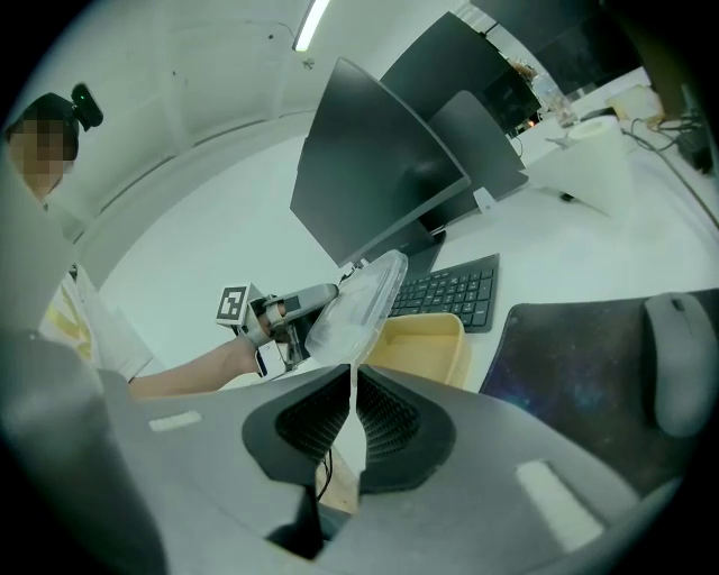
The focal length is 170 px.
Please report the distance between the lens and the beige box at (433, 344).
Close to 225 mm.

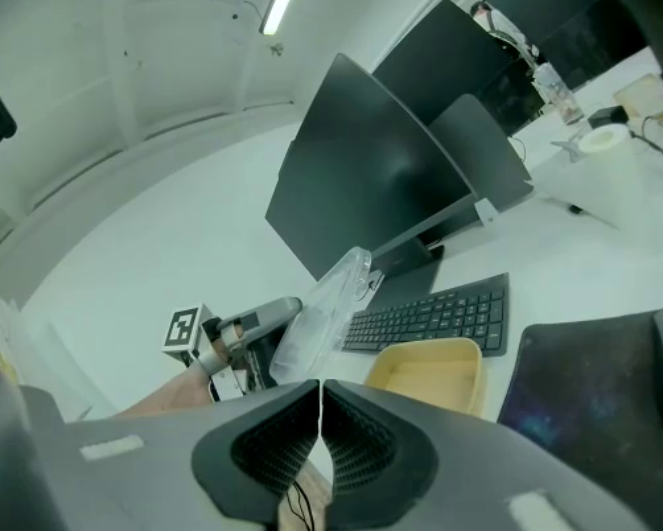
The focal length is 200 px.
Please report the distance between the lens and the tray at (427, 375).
Close to 238 mm.

